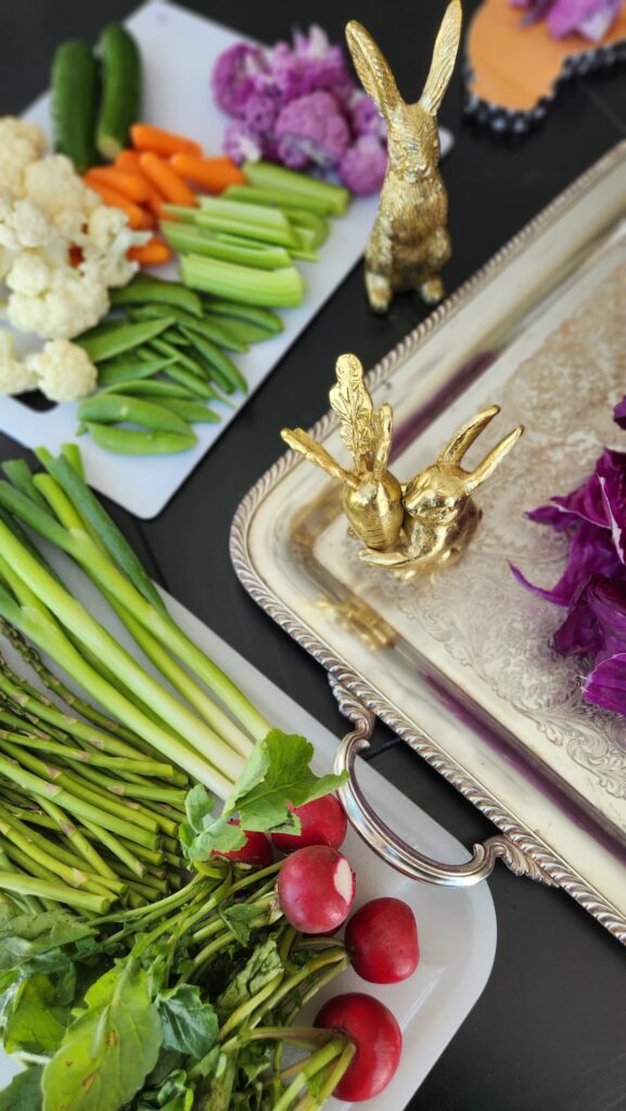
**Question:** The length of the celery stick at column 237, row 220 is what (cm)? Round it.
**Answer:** 8 cm

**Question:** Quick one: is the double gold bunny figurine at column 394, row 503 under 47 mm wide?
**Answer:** No

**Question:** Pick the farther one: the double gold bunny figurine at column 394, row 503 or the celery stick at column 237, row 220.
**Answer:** The celery stick

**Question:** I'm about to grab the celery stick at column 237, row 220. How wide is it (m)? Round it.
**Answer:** 0.02 m

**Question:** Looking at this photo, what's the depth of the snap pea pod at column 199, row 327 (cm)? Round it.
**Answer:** 74 cm

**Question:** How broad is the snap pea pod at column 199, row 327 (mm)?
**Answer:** 17 mm

